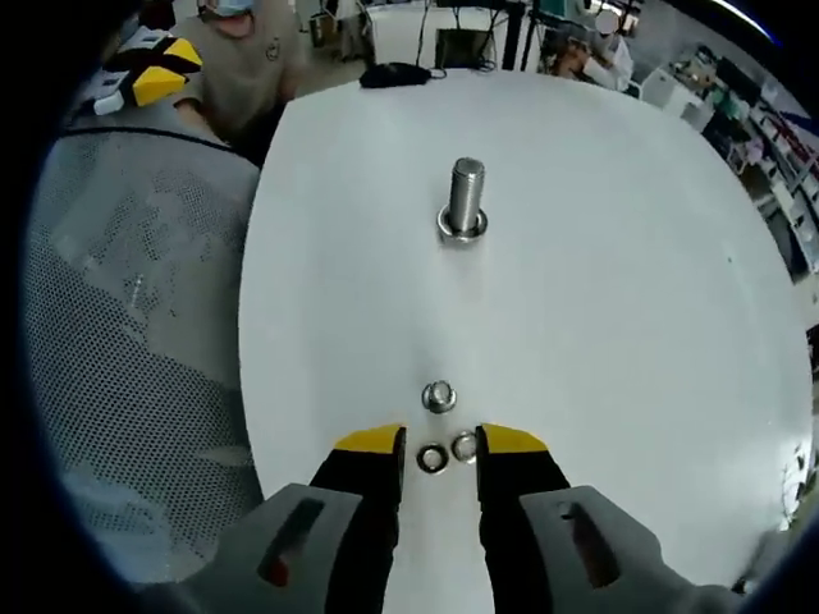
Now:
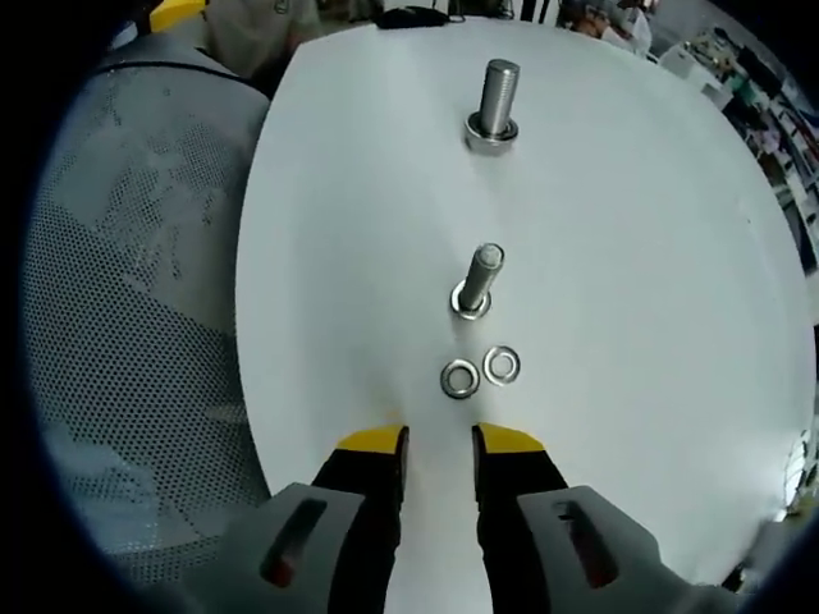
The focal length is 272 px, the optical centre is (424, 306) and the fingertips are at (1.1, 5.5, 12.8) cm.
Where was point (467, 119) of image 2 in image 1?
[439, 215]
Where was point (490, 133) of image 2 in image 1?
[461, 230]
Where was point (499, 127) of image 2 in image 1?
[469, 224]
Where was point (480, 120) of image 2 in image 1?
[450, 219]
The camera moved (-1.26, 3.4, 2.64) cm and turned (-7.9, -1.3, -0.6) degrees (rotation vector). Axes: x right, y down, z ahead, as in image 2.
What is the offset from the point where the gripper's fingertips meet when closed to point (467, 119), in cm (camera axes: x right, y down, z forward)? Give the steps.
Match in image 1: (439, 215)
Lens distortion: too large to triangulate
Depth by eye ≈ 15.0 cm
Right of the camera ≈ 2.9 cm
Down from the camera ≈ -12.7 cm
Offset = (right, down, depth) - fingertips = (2.9, -12.7, 15.0) - (1.1, 5.5, 12.8) = (1.8, -18.2, 2.2) cm
Between the fingers? no
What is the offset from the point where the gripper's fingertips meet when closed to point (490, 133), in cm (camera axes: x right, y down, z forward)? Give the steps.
Match in image 1: (461, 230)
Lens distortion: too large to triangulate
Depth by eye ≈ 14.6 cm
Right of the camera ≈ 4.3 cm
Down from the camera ≈ -11.2 cm
Offset = (right, down, depth) - fingertips = (4.3, -11.2, 14.6) - (1.1, 5.5, 12.8) = (3.2, -16.7, 1.8) cm
Between the fingers? no
